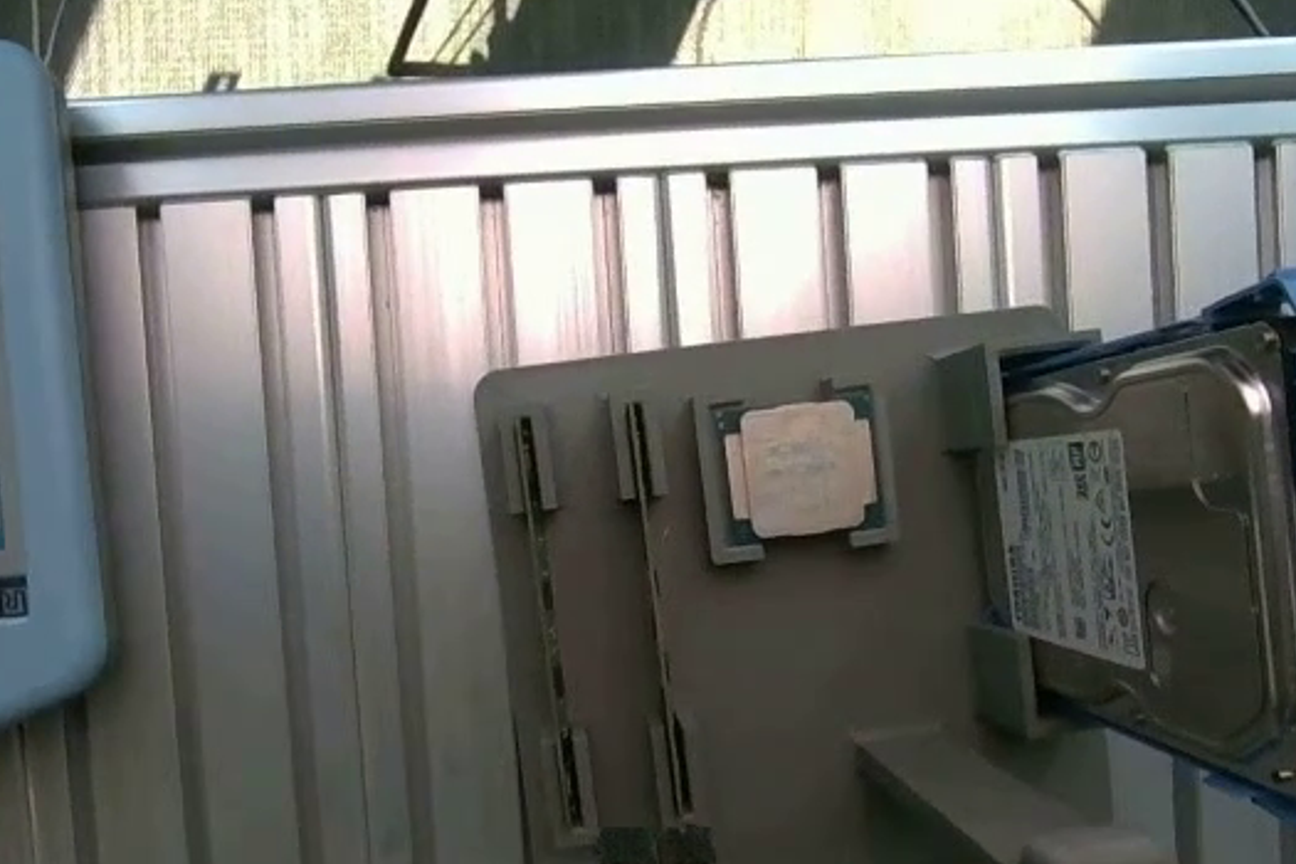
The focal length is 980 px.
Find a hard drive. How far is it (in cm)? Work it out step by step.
Position in the image: (1186, 578)
Opposite edges: (1176, 326), (1187, 753)
Size in pixels = sqrt((1187 - 1176)^2 + (753 - 326)^2) = 427 px
Real size: about 10.2 cm
Distance = focal length * real size / size in pixels = 980 * 10.2 / 427 = 23.4 cm
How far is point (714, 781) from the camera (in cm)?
33.9
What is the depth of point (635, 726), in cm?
33.7
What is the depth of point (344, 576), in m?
0.341
